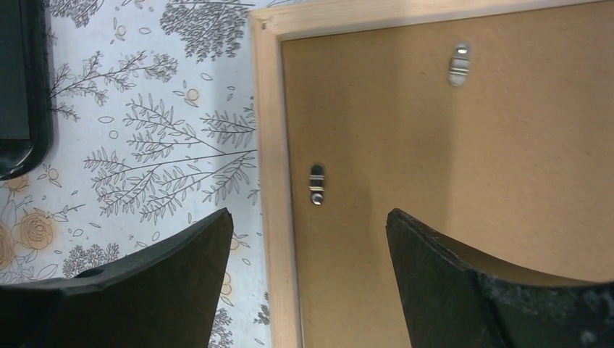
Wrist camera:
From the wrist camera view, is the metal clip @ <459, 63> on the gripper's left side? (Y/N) N
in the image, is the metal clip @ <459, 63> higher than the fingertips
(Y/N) Y
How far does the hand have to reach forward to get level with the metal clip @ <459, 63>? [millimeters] 71 millimeters
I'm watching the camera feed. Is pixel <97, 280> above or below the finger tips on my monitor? below
